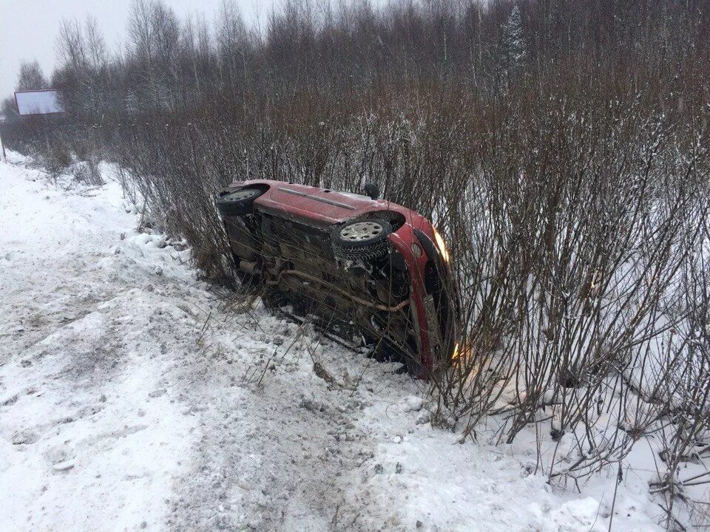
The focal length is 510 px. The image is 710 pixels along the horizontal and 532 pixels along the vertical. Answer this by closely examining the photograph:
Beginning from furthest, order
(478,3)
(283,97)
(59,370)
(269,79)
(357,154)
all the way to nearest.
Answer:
(478,3), (269,79), (283,97), (357,154), (59,370)

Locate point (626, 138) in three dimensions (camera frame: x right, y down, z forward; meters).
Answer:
(2.53, -1.19, 4.76)

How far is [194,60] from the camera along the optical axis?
2980 cm

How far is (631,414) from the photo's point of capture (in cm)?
368

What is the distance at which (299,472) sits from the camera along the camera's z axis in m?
3.27

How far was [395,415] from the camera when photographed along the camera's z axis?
3.87 metres

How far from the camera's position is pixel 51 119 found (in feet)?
118

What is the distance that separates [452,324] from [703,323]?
1502 millimetres

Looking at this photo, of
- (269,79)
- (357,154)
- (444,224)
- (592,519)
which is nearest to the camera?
(592,519)

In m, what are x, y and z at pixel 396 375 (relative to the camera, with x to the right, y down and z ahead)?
(0.36, 0.96, 4.46)

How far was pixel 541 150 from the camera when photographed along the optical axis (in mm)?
4340

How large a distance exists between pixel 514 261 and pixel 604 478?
1.44 m

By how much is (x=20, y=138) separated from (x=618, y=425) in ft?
140

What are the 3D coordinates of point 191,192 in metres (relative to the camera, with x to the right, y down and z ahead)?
(-2.36, -1.06, 7.38)

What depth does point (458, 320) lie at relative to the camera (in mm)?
4070

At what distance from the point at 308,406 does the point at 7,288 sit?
4235 mm

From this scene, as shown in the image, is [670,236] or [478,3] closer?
[670,236]

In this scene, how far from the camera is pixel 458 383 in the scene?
4.24m

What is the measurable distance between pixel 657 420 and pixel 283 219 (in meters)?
3.55

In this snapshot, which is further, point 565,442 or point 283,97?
point 283,97

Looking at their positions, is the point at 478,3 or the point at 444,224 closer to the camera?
the point at 444,224

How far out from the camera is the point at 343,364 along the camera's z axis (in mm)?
4699

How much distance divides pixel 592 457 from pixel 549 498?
40 cm
